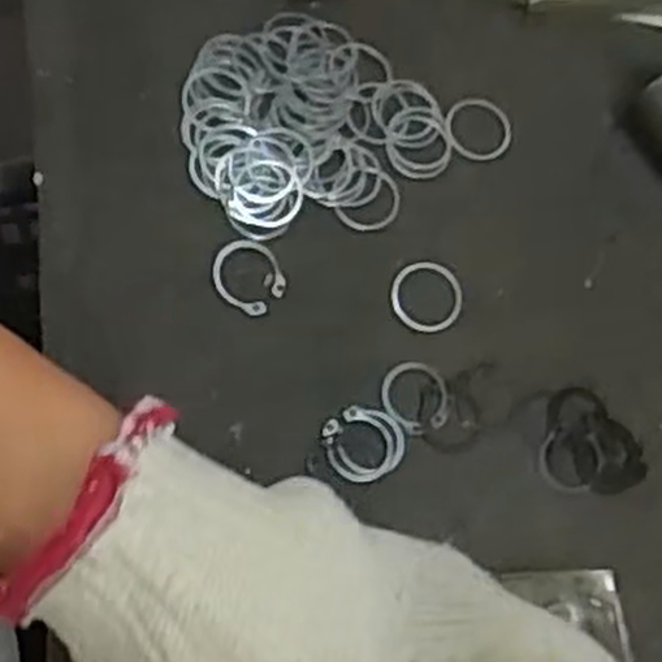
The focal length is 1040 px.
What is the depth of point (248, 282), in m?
0.334
